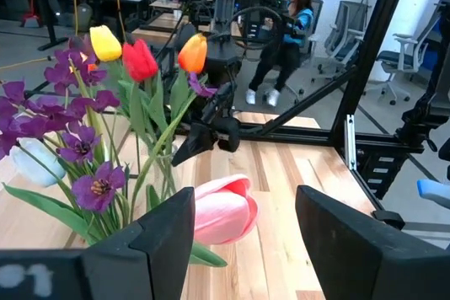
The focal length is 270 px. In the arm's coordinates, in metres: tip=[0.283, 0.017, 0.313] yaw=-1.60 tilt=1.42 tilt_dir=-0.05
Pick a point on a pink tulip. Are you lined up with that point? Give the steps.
Pink tulip: pixel (222, 216)
Going straight down, the gripper lands: below the image
Error right in the image ≈ -0.008 m
Error up in the image ≈ 0.020 m
Image right, in the arm's axes = (cos(yaw), sin(yaw)) = (cos(-1.60), sin(-1.60)) = (-0.029, -1.000)
Image up, in the arm's axes = (-sin(yaw), cos(yaw)) = (1.000, -0.029)
Move = error right * image right + error up * image up = -0.008 * (-0.029, -1.000) + 0.020 * (1.000, -0.029) = (0.020, 0.007) m
New position = tip + move = (0.283, 0.017) + (0.020, 0.007) = (0.303, 0.024) m
Length of the move = sqrt(0.020^2 + 0.007^2) = 0.021 m
Lined up (within 0.02 m)? 0.021 >= 0.02, so no
